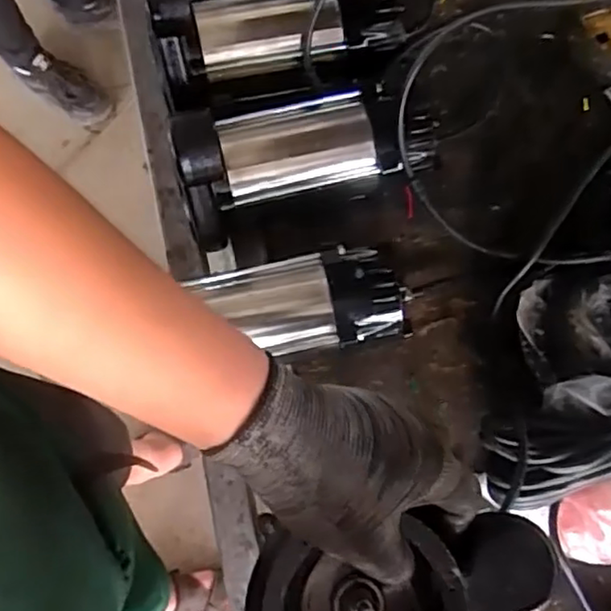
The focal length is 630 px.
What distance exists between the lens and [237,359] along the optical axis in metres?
0.292

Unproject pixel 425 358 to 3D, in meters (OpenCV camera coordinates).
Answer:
(0.114, 0.050, 0.599)

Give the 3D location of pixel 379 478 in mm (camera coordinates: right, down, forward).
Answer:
(35, 82, 302)

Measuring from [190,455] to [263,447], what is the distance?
1.052 metres

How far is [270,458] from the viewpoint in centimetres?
28.7

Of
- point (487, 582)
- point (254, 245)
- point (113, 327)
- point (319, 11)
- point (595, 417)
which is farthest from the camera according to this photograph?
point (254, 245)

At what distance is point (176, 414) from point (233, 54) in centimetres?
41.3

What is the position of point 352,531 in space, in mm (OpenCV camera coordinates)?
(22, 106, 298)

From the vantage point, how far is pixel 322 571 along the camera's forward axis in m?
0.356

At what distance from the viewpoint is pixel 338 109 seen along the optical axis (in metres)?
0.566

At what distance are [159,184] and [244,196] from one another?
0.425 ft

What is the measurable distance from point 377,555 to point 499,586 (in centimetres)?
8.3

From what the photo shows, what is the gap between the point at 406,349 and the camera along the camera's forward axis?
0.605m

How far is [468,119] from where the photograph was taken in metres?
0.656

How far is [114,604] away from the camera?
339 millimetres

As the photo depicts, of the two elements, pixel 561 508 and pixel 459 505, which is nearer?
pixel 459 505

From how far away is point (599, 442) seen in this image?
496mm

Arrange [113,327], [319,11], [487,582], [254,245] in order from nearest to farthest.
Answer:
[113,327], [487,582], [319,11], [254,245]

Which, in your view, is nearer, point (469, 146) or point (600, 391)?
point (600, 391)

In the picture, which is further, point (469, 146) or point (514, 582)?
point (469, 146)

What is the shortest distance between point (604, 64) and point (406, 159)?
26.4 centimetres

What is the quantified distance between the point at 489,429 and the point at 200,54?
409mm

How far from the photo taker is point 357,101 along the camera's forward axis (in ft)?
1.850
